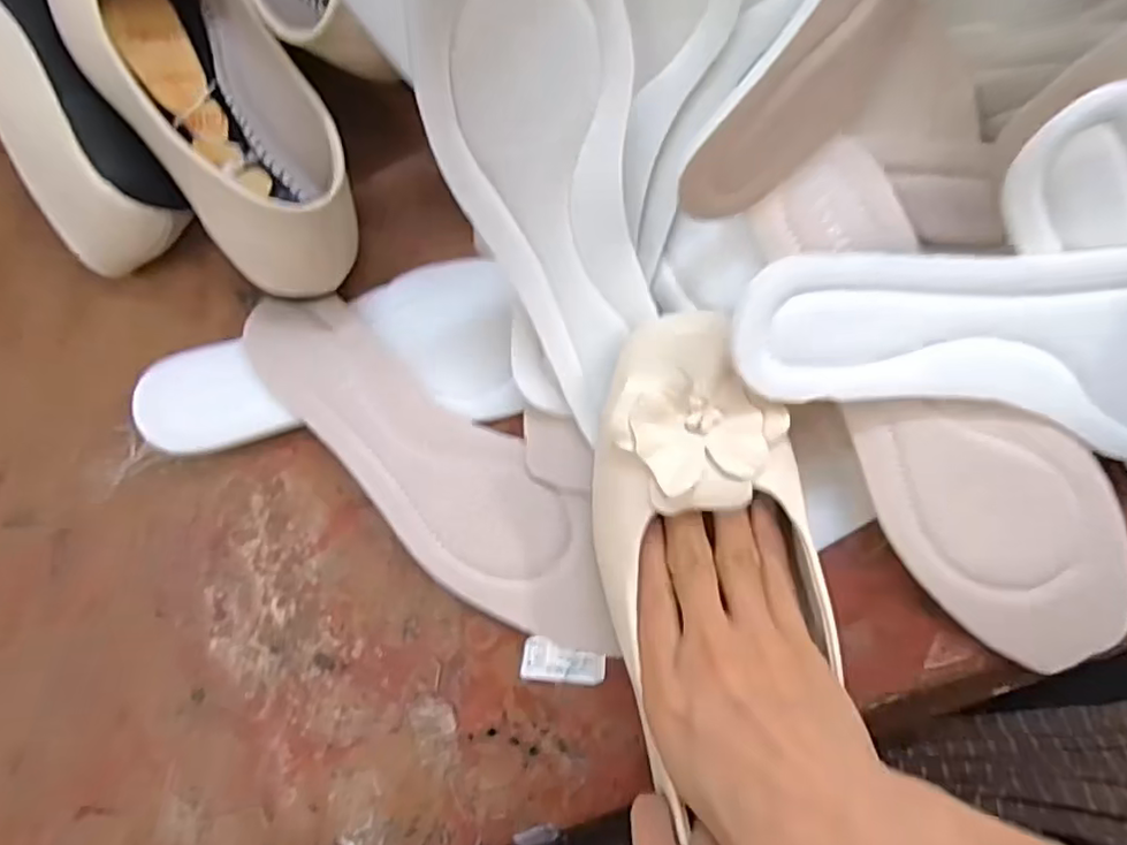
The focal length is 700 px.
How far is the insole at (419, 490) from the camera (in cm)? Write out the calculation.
Endpoints: (249, 319), (617, 648)
Actual span ≈ 24.3 cm
Span in the image = √((617 − 249)² + (648 − 319)²) = 494 px
Depth = focal length × actual span ÷ span in the image = 700 × 24.3 ÷ 494 = 34.4 cm
